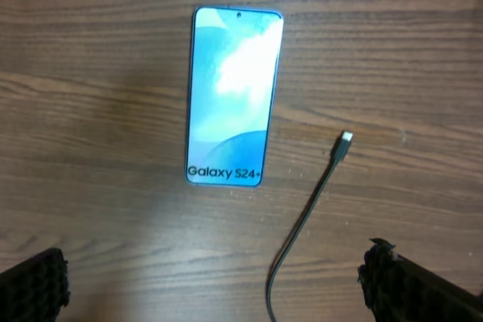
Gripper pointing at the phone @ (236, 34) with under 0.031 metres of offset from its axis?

No

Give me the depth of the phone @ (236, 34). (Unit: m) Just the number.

0.245

